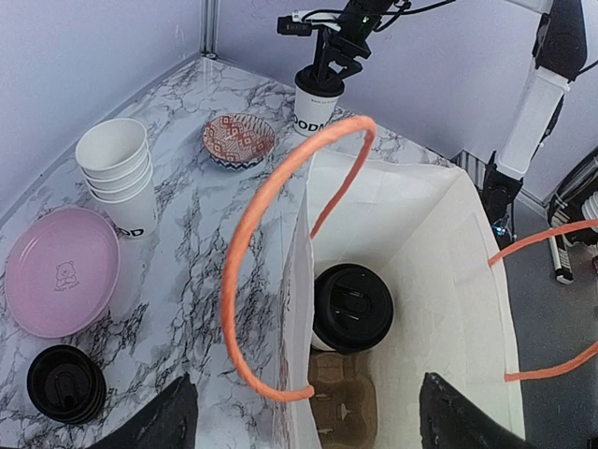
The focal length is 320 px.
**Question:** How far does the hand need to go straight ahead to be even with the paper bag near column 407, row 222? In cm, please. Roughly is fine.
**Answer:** 18

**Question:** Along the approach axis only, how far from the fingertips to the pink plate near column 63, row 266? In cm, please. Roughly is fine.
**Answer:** 25

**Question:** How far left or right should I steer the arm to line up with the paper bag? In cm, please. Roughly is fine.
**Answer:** 9 to the right

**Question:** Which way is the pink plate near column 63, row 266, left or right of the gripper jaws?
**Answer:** left

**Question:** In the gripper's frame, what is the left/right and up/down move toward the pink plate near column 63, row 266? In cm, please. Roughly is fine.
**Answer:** 35 to the left, then 11 down

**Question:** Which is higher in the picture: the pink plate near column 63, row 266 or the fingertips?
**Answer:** the pink plate near column 63, row 266

